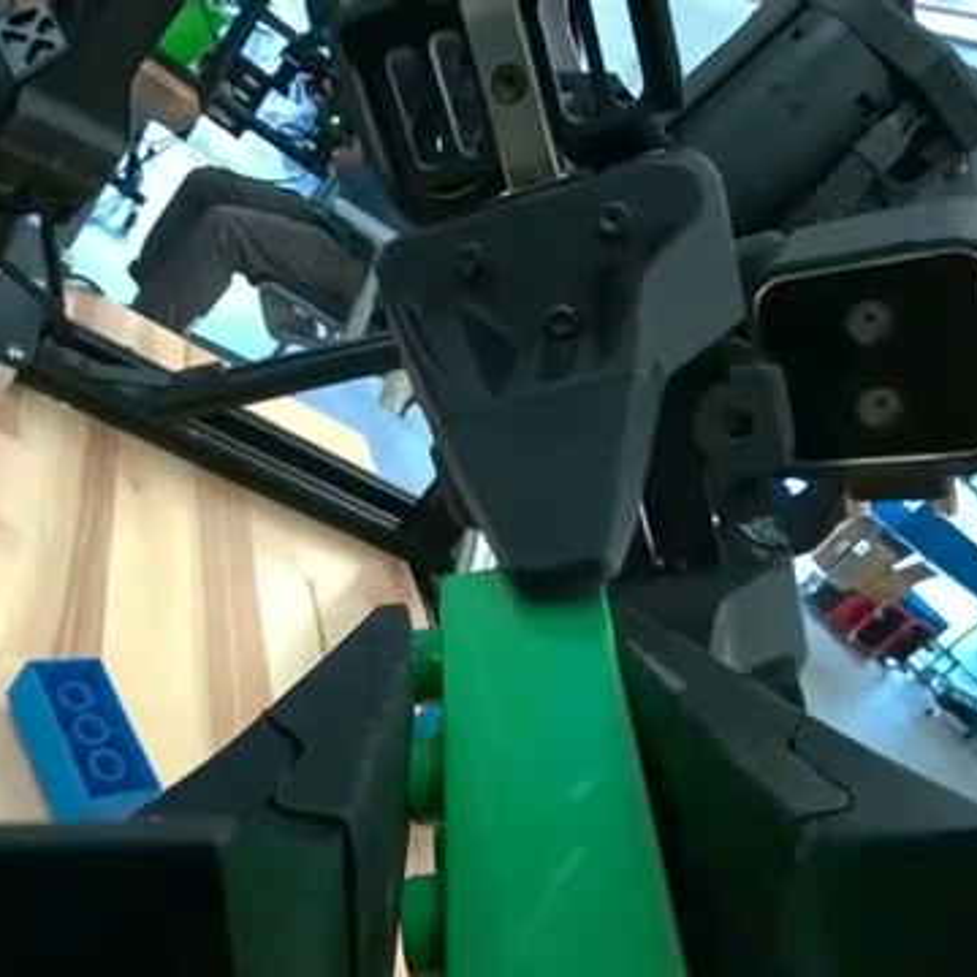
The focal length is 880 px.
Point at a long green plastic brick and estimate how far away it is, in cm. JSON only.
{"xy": [563, 907], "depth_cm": 7.3}
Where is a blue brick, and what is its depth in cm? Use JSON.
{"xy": [96, 777], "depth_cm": 30.9}
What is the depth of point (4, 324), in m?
0.504
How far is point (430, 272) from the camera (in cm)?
15.3
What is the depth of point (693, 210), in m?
0.142
